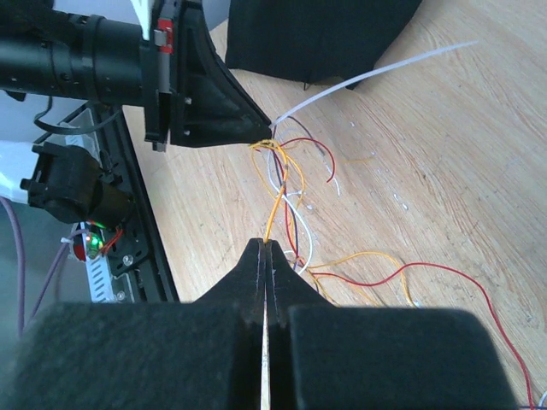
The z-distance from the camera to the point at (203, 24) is 0.222 m.
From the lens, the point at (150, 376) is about 0.029 m away.
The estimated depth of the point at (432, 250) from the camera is 0.345 m.
